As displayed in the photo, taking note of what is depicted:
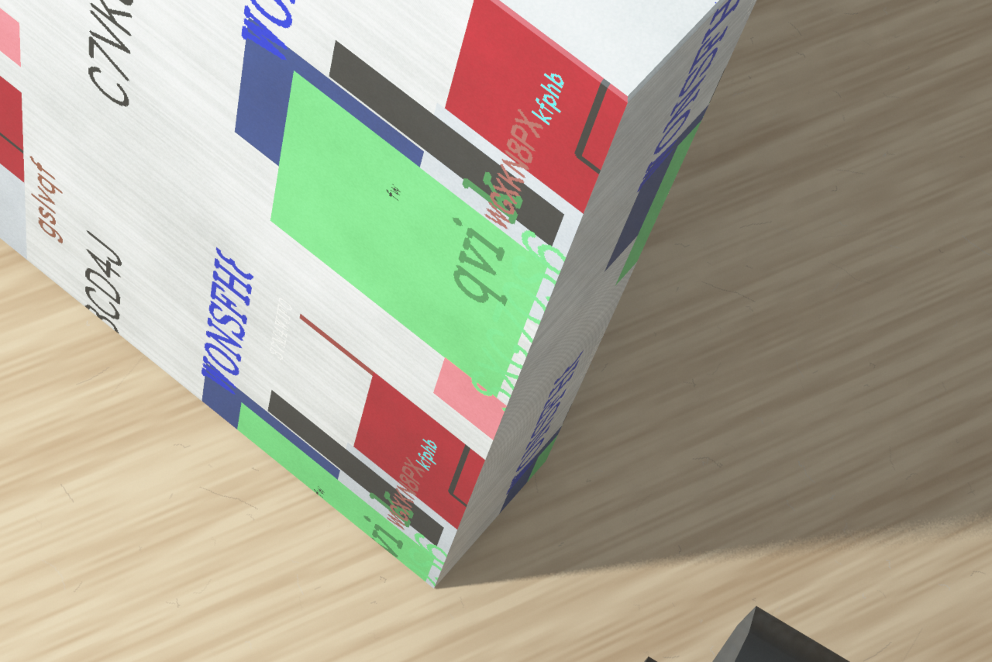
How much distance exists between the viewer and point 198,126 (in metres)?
0.581

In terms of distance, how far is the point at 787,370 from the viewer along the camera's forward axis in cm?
75.0

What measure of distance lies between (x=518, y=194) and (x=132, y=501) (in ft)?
0.768

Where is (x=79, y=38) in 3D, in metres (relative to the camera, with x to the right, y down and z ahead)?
(-0.108, -0.076, 0.590)

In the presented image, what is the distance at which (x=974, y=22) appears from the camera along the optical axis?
82.9 centimetres

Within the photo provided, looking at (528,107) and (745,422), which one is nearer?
(528,107)

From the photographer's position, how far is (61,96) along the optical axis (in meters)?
0.621

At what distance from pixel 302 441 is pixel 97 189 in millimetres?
97

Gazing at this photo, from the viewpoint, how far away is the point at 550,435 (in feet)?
2.257

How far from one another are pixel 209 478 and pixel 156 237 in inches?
3.53

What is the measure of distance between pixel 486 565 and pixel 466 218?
200 mm

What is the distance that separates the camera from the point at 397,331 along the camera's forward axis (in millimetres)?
589

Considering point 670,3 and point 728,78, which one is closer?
point 670,3

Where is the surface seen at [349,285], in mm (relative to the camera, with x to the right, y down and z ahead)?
(-38, -12, 588)

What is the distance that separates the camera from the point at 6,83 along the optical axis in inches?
25.12

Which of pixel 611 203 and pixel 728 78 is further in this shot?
pixel 728 78

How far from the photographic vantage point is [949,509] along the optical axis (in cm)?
73.6

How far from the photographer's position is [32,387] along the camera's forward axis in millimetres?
702

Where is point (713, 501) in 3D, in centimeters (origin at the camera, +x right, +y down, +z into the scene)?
(6.9, 5.4, 72.3)

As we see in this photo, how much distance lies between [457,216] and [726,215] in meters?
0.260

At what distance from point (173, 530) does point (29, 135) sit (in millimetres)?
127

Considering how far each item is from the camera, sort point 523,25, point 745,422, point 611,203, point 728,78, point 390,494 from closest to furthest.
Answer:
point 523,25, point 611,203, point 390,494, point 745,422, point 728,78

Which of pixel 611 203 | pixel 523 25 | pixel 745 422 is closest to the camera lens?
pixel 523 25
